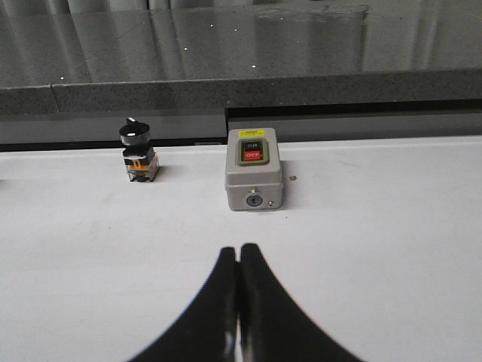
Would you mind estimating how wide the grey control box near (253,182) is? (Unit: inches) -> 2.2 inches
